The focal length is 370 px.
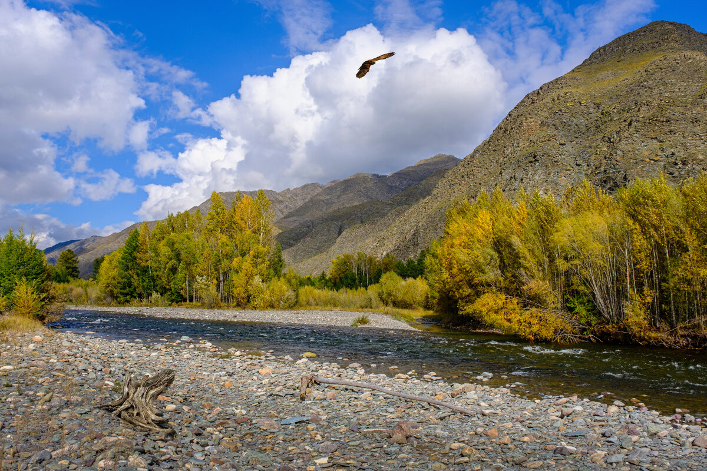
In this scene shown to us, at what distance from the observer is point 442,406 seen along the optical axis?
8711mm

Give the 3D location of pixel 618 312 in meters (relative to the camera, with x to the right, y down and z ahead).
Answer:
(13.96, 4.04, 19.56)

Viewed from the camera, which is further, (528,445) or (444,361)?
(444,361)

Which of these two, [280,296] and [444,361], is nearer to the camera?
[444,361]

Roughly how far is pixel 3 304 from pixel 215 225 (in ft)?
88.2

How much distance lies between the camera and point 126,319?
30.7m

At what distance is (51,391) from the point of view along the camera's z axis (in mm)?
7465

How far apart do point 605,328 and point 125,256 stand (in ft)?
165

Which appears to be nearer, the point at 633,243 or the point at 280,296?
the point at 633,243

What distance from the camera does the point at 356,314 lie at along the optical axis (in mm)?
39688

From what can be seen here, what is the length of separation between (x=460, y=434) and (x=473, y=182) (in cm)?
7180

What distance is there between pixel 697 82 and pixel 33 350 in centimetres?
7448

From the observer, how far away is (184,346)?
54.3ft

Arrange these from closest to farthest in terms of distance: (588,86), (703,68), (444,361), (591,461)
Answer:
(591,461), (444,361), (703,68), (588,86)

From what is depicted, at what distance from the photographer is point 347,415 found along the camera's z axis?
26.5ft

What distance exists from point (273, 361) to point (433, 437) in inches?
321

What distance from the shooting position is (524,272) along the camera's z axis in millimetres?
22703

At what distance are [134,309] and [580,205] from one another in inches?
1693

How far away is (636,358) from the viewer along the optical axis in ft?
49.0

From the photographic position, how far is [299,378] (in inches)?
428

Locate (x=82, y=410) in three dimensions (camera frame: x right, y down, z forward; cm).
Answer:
(-479, 310, 657)

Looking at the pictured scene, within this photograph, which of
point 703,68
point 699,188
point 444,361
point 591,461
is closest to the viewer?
point 591,461

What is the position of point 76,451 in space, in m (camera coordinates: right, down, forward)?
(-3.73, 2.91, 5.02)
